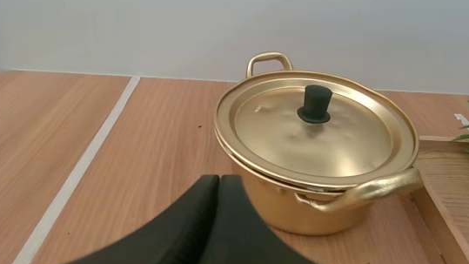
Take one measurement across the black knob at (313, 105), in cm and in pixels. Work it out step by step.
Actual size ≈ 3.2 cm
Edge pixels: (312, 123), (316, 85)
Size in the image = √((316 - 312)² + (123 - 85)²) = 38 px
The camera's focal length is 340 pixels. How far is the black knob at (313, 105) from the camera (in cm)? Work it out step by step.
Depth = focal length · actual size / size in the image = 340 · 3.2 / 38 = 28.6 cm
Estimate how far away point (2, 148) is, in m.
0.339
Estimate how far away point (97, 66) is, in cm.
48.1
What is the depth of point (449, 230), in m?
0.258
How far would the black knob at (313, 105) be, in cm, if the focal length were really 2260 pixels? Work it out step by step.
Depth = focal length · actual size / size in the image = 2260 · 3.2 / 38 = 190.3 cm
